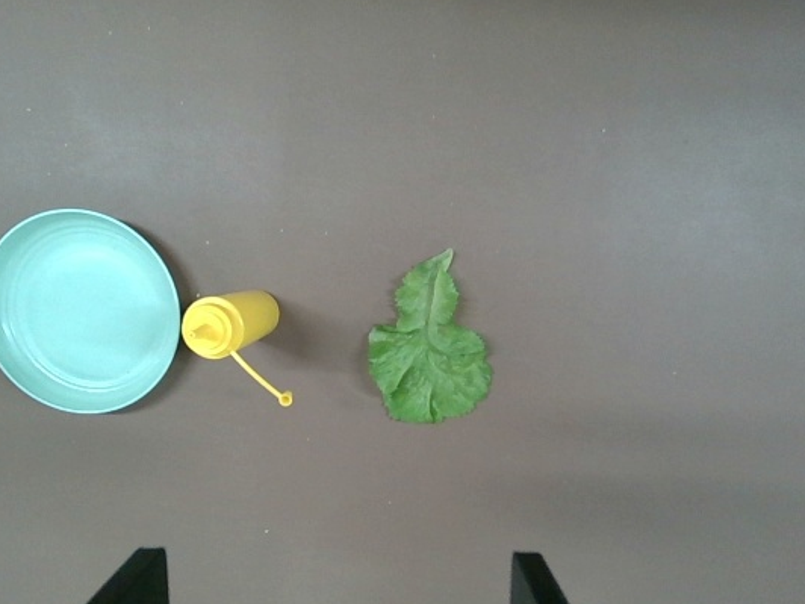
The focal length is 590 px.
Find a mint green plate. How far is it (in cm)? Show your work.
Pixel: (76, 309)
Endpoints: (79, 209), (79, 412)
Size in pixels = 412 - 209 = 203 px
Actual size ≈ 19.8 cm
Depth = focal length * actual size / size in pixels = 590 * 19.8 / 203 = 57.5 cm
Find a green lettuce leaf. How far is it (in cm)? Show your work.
Pixel: (428, 350)
Endpoints: (401, 283), (448, 418)
Size in pixels = sqrt((448 - 401)^2 + (418 - 283)^2) = 143 px
Actual size ≈ 14.3 cm
Depth = focal length * actual size / size in pixels = 590 * 14.3 / 143 = 59.0 cm
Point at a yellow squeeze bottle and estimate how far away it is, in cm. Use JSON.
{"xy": [227, 321], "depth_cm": 43.4}
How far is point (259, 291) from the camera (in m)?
0.566
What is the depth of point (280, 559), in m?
0.625
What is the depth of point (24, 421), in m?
0.609
